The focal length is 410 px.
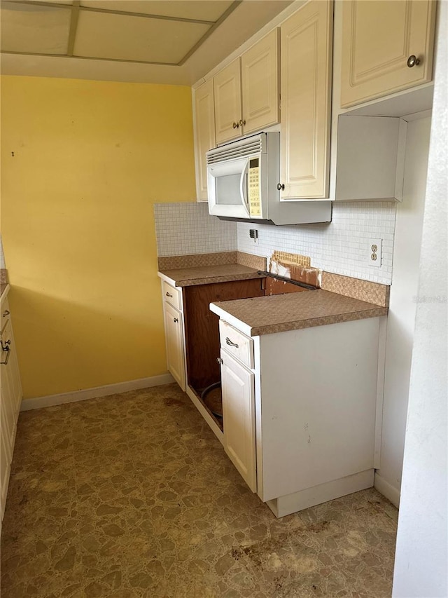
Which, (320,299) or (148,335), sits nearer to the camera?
(320,299)

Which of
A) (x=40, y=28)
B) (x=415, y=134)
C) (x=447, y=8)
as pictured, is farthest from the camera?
(x=40, y=28)

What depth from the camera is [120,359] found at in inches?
124

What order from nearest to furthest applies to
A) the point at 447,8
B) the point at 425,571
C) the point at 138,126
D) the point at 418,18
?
the point at 447,8, the point at 425,571, the point at 418,18, the point at 138,126

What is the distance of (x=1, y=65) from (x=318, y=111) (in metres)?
1.92

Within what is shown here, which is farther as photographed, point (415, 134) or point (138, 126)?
point (138, 126)

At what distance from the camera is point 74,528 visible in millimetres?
1856

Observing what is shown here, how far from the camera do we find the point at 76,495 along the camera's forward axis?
2.06 meters

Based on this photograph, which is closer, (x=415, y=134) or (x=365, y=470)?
(x=415, y=134)

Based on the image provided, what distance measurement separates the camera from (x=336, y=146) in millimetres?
1573

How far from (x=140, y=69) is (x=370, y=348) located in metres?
2.12

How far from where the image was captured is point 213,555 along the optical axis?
1.68 metres

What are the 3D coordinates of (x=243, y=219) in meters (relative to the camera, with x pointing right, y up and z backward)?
(0.11, 0.45, -2.30)

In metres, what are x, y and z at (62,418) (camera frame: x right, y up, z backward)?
(-1.12, -0.82, -2.84)

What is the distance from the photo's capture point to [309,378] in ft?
5.81

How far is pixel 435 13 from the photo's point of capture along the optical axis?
3.66ft

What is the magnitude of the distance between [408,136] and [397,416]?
1191 millimetres

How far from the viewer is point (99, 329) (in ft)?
10.0

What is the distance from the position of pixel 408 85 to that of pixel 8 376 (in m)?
2.41

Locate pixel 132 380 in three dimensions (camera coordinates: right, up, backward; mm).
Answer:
(-717, -637, -3225)

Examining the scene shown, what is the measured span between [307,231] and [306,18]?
3.30 feet

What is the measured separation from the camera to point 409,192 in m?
1.64

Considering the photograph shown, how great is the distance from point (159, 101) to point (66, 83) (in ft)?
2.02
